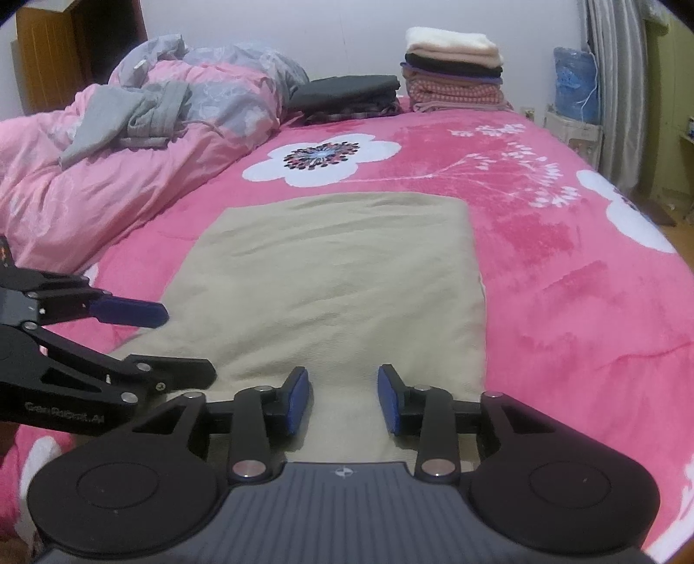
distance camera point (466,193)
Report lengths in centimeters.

Depth: 31.2 cm.

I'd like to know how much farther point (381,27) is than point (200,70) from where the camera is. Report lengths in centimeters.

Roughly 63.1 cm.

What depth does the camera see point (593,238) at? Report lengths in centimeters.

Roughly 21.9 cm.

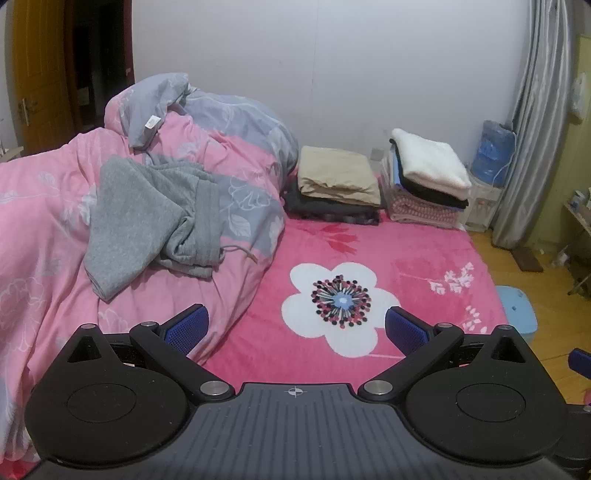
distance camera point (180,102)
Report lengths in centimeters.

Depth: 65.1 cm.

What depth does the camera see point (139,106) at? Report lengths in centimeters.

Roughly 52.4 cm.

